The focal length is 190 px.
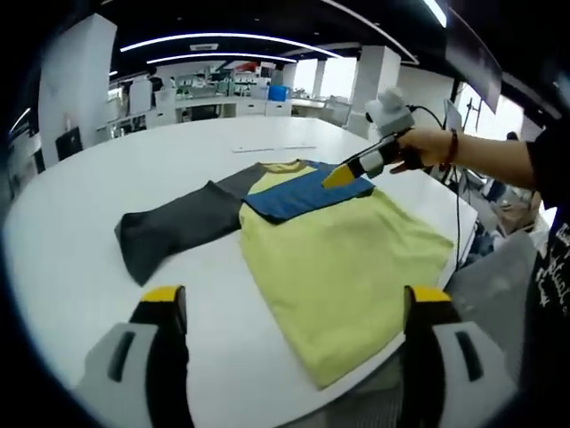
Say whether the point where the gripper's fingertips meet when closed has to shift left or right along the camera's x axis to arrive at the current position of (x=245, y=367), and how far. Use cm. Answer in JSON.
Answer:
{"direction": "left", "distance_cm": 4.2}

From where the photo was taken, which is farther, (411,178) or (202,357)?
(411,178)

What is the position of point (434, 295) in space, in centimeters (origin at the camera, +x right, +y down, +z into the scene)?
(8.0, 4.9, 7.6)

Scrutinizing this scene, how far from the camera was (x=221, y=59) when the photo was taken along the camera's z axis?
4579 millimetres

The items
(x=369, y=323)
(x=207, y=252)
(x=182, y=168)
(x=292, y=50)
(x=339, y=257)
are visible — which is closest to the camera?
(x=369, y=323)

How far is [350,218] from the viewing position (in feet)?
1.084

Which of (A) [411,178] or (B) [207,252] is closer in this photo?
(B) [207,252]

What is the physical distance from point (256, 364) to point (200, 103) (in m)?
2.581

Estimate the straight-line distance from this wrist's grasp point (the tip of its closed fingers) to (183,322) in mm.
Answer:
76

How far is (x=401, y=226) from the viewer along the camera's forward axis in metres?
0.331

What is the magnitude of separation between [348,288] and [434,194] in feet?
1.714

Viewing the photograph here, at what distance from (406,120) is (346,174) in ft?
0.458

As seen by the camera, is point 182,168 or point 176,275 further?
point 182,168

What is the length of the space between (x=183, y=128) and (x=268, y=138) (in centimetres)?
47.4

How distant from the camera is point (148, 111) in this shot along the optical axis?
1.484 m

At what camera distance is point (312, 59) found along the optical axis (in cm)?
537.3

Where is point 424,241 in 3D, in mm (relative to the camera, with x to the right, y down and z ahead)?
(259, 62, 302)

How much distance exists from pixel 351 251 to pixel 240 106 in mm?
2432

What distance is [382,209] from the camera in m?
0.370

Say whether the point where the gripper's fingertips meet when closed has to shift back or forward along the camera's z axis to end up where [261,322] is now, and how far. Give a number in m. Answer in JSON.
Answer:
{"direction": "forward", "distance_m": 0.044}

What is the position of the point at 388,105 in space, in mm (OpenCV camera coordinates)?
(149, -162, 233)

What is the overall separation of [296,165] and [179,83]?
21.249ft

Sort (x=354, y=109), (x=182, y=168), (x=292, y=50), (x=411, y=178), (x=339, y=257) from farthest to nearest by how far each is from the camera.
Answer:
(x=292, y=50) → (x=354, y=109) → (x=411, y=178) → (x=182, y=168) → (x=339, y=257)

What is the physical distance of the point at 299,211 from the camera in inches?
12.68

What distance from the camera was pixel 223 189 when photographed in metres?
0.343

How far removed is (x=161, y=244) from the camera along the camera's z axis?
0.694 feet

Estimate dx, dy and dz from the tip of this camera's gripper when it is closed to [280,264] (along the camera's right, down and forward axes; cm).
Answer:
(-1.4, 1.9, 10.6)
